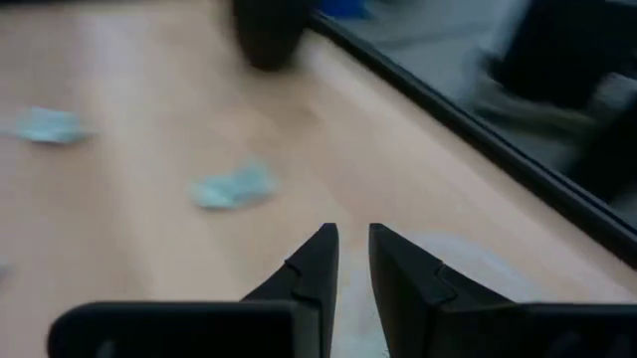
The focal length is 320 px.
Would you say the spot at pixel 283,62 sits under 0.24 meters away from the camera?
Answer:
Nope.
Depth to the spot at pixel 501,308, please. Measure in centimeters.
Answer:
4.0 centimeters.
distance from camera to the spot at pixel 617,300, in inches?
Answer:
8.8 inches.
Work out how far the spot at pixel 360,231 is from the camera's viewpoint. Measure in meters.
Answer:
0.239 meters.
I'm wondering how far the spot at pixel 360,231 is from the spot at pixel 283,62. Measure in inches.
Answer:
8.6 inches.
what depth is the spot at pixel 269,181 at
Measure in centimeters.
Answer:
26.1 centimeters.
